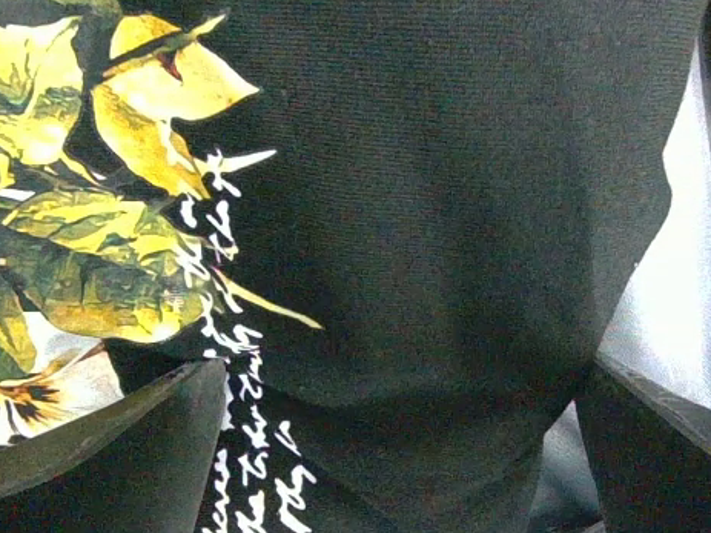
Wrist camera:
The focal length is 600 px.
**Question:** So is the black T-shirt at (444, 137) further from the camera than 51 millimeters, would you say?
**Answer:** yep

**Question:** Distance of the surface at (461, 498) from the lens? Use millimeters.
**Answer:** about 138 millimeters

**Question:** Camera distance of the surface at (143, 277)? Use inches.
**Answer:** about 5.0 inches

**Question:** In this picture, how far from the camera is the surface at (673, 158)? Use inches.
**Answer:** about 5.0 inches

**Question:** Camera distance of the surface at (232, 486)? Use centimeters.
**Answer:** about 13.9 centimeters

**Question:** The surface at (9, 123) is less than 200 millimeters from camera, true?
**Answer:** yep

